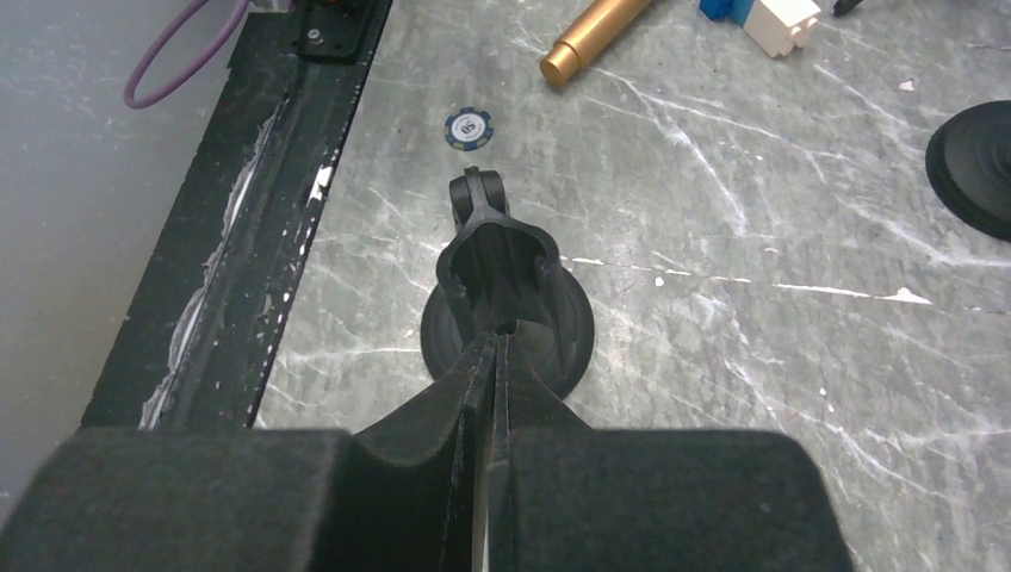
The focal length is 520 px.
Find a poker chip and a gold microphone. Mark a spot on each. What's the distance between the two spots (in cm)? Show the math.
Poker chip: pixel (469, 124), depth ~ 41.1 cm
Gold microphone: pixel (595, 29), depth ~ 40.4 cm
Difference across the image ~ 12.4 cm
Depth difference = 41.1 - 40.4 = 0.7 cm
Straight-line distance = sqrt(difference across the image**2 + depth difference**2) = sqrt(12.4**2 + 0.7**2) = 12.4 cm
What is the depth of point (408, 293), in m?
0.37
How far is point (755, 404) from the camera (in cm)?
32.3
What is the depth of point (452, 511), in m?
0.07
